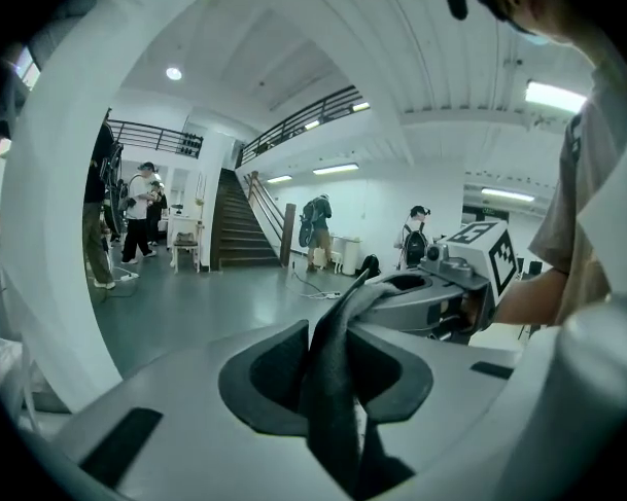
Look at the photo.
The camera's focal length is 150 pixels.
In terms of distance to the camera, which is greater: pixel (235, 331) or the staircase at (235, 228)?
staircase at (235, 228)
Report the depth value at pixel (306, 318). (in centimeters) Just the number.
138.2
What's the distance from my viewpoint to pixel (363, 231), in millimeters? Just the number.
3202
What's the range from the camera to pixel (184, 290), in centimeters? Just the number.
140.5
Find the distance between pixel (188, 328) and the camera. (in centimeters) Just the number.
91.7
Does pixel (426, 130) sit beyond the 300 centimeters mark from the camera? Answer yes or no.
No.
